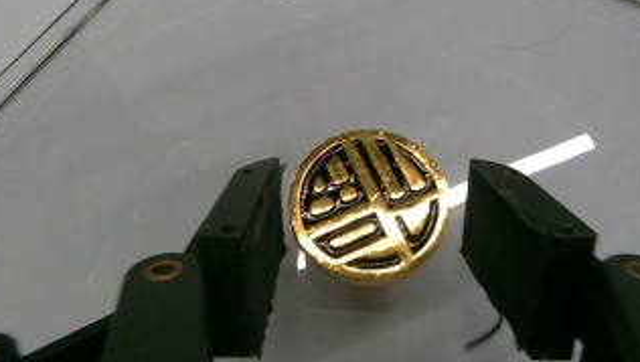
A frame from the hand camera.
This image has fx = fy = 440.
What's the z-distance of the spot at pixel (286,290) from the camera?
Answer:
Roughly 4.7 inches from the viewpoint.
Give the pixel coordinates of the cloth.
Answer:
The camera can't see the cloth from here.
I'd like the distance from the camera to the spot at pixel (100,41).
Answer:
Around 6.2 inches.
Locate the gold-and-black round knob and estimate the distance from the camera (inches).
Answer:
(367,205), 3.5 inches
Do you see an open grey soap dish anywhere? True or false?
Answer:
false
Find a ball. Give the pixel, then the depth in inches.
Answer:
I'd need a view that shows the ball, and this one doesn't.
